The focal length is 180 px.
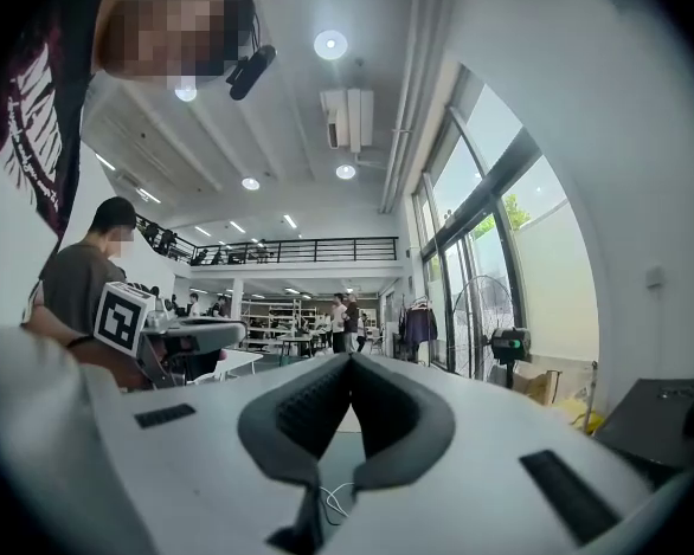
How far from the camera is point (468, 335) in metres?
2.213

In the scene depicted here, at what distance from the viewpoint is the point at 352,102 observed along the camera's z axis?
252.7 centimetres

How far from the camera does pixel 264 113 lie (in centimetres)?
296.8

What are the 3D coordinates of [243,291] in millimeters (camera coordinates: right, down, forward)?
(-3469, 509, 5525)

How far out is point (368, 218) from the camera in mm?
5610

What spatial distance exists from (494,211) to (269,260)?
18.721 feet

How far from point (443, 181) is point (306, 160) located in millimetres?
3813

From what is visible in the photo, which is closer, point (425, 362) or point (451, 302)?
point (451, 302)

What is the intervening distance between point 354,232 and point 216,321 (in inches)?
217.68

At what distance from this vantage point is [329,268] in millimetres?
5050

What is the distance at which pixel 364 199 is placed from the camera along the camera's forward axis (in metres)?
5.389

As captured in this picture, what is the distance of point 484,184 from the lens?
1.638 m

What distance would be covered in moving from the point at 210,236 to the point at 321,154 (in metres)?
6.166

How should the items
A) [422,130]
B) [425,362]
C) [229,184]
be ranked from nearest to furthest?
[422,130] → [425,362] → [229,184]

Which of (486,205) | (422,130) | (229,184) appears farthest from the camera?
(229,184)

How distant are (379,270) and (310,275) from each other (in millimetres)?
1963

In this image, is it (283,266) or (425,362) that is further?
(283,266)

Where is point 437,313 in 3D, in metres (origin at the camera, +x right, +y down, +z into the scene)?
(1.825, 0.737, 3.361)

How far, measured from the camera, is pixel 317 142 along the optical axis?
382.8cm

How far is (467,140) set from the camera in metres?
1.759

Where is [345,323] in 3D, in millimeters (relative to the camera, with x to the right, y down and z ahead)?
(-35, 879, 3350)

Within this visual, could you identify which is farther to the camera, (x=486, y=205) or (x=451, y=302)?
(x=451, y=302)

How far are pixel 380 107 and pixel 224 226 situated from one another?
272.01 inches
